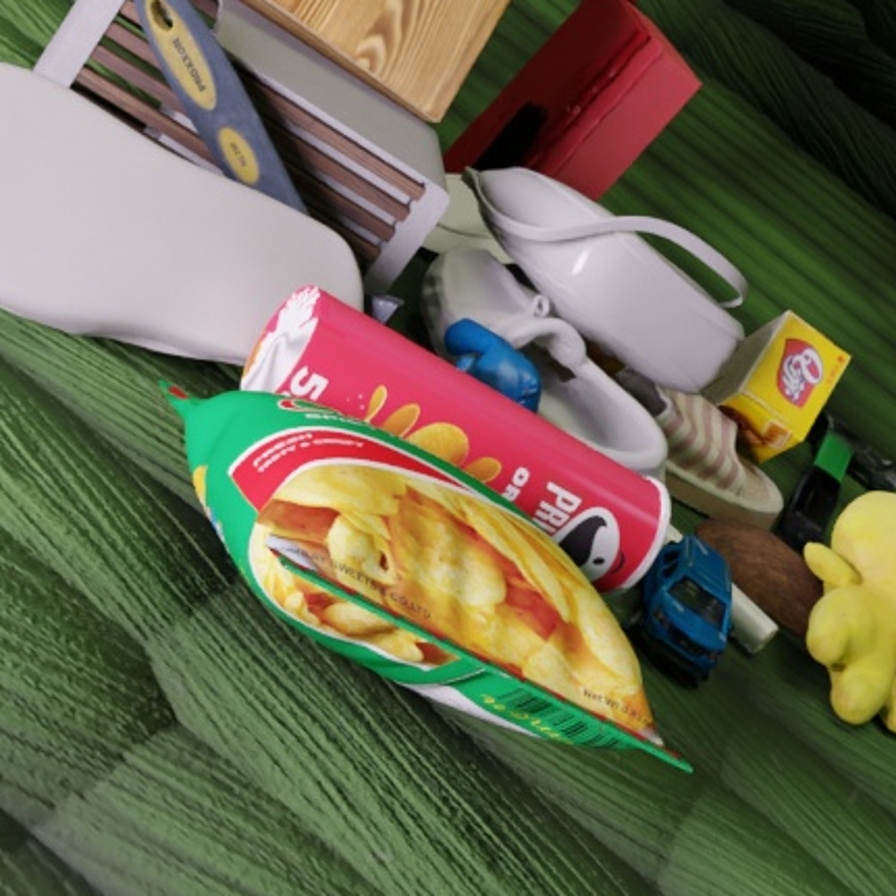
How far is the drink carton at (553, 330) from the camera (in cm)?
144.7
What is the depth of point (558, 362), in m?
1.141
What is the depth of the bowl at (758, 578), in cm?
126.2
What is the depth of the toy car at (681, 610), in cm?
108.2
